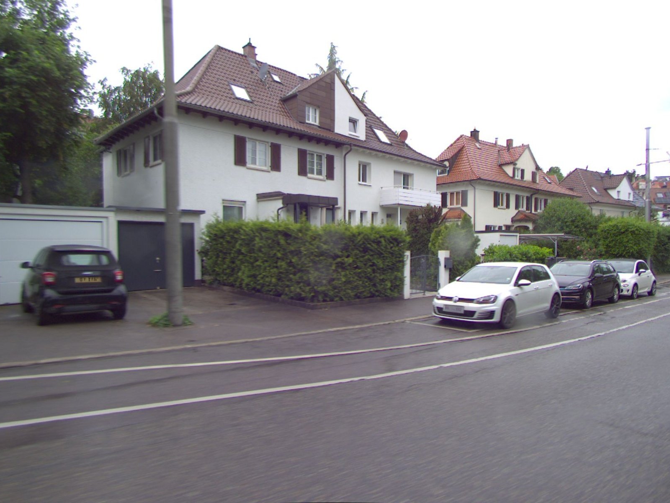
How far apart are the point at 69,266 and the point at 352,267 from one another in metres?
6.93

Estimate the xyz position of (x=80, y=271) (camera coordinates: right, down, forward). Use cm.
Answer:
(-528, 40, 854)

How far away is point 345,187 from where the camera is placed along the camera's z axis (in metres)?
23.3

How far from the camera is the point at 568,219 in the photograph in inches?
1305

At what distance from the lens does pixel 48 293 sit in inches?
319

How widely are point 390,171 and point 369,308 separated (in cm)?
1662

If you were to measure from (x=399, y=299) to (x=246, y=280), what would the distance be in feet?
15.8

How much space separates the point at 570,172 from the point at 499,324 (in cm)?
5367

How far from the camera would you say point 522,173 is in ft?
130

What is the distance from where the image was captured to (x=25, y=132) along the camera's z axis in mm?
15123

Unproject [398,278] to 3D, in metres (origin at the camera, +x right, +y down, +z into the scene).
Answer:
(2.02, 0.82, 13.27)

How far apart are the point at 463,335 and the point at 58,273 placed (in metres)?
8.23

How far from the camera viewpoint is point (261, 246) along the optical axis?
12.4 meters

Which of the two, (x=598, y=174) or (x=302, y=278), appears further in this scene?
(x=598, y=174)

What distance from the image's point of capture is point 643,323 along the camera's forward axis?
9430 mm

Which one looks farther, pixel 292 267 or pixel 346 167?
pixel 346 167

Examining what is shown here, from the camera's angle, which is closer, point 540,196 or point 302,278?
point 302,278

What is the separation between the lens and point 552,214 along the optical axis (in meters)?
33.7

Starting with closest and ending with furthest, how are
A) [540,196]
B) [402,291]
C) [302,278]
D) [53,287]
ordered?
[53,287] < [302,278] < [402,291] < [540,196]

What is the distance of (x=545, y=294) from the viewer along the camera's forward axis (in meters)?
10.9

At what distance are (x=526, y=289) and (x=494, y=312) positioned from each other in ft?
5.09

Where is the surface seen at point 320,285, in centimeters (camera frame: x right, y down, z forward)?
(-40, 89, 1127)

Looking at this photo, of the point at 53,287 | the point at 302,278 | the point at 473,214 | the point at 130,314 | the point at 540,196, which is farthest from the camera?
the point at 540,196
